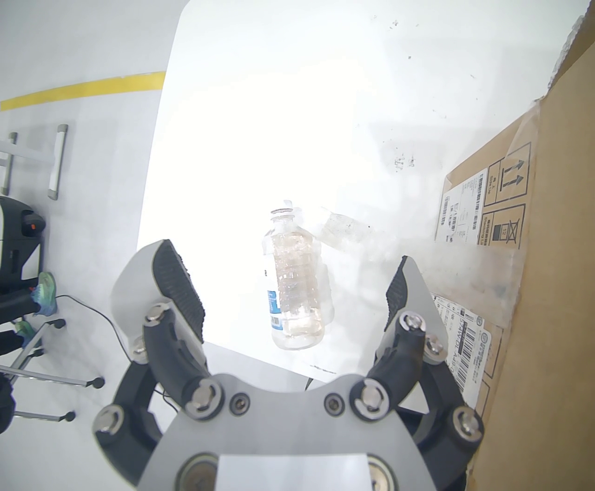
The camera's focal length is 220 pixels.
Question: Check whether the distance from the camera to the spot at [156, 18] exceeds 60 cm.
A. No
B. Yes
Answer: B. Yes

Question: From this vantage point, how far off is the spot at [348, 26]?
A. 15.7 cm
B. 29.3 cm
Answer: B. 29.3 cm

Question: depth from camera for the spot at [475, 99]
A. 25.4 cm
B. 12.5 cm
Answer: A. 25.4 cm

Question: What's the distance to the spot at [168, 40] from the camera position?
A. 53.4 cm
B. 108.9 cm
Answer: B. 108.9 cm

